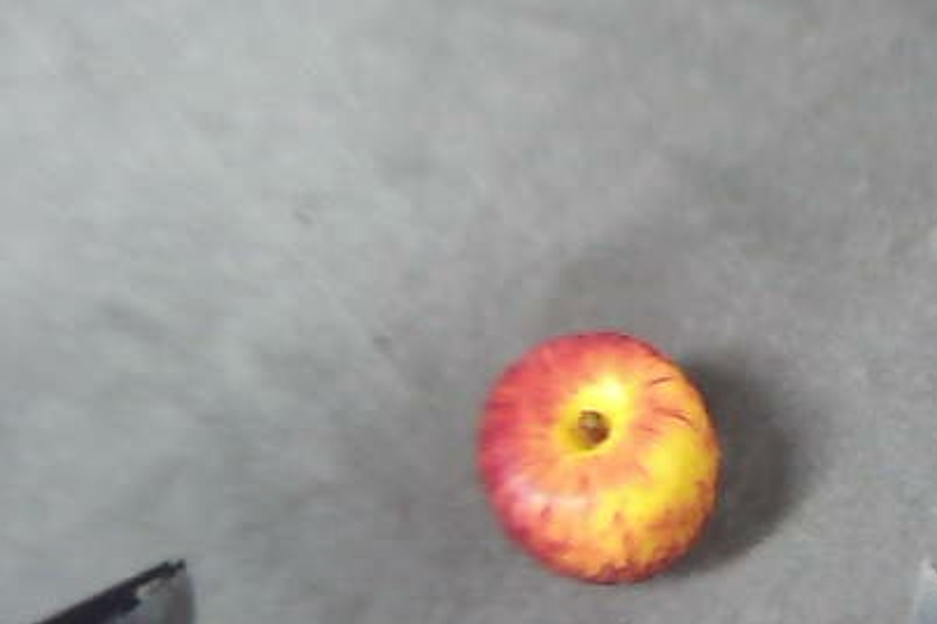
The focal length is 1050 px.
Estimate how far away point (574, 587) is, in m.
0.332
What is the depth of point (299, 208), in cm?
41.8
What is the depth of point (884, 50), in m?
0.379
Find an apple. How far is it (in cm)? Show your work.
Location: (597, 450)
Endpoints: (510, 367), (688, 545)
Span in pixels = √((688 − 510)² + (545 − 367)²) = 252 px
True span ≈ 7.1 cm
Distance = focal length × true span / span in pixels = 1050 × 7.1 / 252 = 29.6 cm
